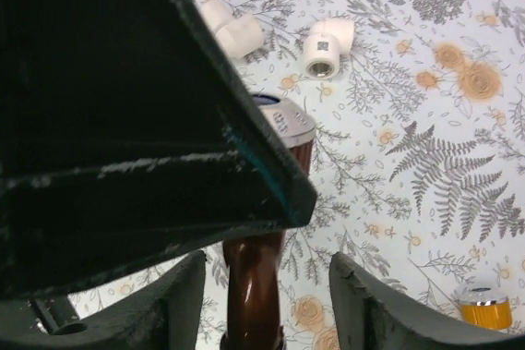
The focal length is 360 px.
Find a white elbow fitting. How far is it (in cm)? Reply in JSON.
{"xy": [331, 36], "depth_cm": 35.1}
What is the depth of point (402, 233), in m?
0.347
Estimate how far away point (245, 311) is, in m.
0.116
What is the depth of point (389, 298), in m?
0.095
